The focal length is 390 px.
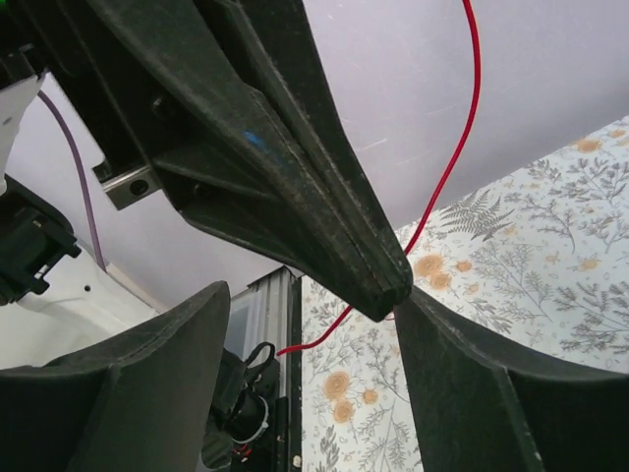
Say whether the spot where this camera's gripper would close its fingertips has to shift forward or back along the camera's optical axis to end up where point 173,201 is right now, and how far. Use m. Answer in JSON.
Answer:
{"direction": "back", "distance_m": 0.022}

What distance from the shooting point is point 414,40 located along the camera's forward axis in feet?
1.84

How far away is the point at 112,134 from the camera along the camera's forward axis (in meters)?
0.12

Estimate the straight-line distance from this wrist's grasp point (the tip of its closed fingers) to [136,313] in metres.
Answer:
0.33

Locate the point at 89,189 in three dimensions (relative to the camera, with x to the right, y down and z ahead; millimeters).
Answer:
(-390, -88, 664)

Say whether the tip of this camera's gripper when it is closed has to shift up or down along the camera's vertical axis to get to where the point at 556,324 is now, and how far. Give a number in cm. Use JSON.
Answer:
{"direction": "down", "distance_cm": 7.2}

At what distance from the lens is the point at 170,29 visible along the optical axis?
8.0 centimetres

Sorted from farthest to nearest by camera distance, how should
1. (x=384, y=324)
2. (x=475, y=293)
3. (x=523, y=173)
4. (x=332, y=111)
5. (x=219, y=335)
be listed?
1. (x=523, y=173)
2. (x=384, y=324)
3. (x=475, y=293)
4. (x=219, y=335)
5. (x=332, y=111)

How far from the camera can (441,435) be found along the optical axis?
94 millimetres

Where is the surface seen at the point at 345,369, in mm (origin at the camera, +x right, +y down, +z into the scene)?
(42, 176, 526)

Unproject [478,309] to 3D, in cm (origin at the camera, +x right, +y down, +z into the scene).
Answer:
(20.4, 8.6, 48.1)

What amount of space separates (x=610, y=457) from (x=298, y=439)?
1.646 feet

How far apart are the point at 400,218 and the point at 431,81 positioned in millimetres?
249

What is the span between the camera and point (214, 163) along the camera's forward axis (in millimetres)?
106

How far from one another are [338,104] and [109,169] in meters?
0.53

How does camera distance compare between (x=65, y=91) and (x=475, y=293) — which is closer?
(x=65, y=91)

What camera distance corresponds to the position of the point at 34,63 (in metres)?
0.21

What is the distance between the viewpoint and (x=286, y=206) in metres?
0.09

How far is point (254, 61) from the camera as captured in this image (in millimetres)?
85

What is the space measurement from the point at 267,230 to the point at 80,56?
7.0 cm

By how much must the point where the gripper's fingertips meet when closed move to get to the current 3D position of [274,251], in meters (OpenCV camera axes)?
(-0.010, -0.016, -0.040)

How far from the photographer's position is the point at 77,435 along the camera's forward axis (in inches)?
2.28

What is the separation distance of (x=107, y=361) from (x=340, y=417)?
1.491 ft

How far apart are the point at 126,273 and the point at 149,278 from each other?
0.05 meters

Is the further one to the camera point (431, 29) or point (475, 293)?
point (431, 29)

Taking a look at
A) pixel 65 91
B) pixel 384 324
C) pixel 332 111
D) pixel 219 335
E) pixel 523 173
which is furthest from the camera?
pixel 523 173

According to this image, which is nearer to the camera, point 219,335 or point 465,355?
point 465,355
